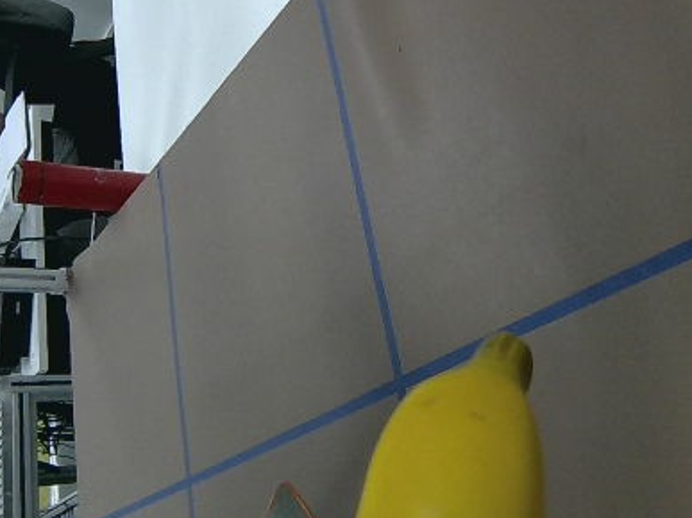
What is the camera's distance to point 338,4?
73.4 cm

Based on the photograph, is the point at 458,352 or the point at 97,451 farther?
the point at 97,451

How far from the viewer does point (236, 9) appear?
3.762ft

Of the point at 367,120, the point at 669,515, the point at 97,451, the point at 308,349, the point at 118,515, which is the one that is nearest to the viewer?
the point at 669,515

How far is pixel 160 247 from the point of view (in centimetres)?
106.0

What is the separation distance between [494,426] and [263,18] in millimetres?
993

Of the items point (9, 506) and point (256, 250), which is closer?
point (256, 250)

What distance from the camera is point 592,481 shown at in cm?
48.5

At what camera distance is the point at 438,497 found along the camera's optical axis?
15.0 cm

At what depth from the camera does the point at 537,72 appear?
20.86 inches

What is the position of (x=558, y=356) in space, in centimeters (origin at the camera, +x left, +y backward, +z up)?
(-13.0, -50.7, -5.9)

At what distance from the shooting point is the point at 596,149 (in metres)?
0.488

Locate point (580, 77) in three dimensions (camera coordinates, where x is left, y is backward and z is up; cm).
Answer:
(-14.5, -50.0, 11.2)

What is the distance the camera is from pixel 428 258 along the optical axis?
0.615 m

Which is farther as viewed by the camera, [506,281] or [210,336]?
[210,336]

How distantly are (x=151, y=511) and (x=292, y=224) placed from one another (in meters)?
0.459

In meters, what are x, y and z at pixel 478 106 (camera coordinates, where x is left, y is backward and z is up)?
(-0.094, -0.576, 0.108)

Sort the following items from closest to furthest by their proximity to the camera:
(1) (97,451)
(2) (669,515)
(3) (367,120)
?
(2) (669,515)
(3) (367,120)
(1) (97,451)

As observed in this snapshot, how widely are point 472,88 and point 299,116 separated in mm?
244

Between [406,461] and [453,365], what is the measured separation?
17.18 inches

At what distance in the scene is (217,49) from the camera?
3.919 feet

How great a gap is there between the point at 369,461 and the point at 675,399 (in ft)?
0.940

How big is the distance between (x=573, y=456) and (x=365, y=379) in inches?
8.49
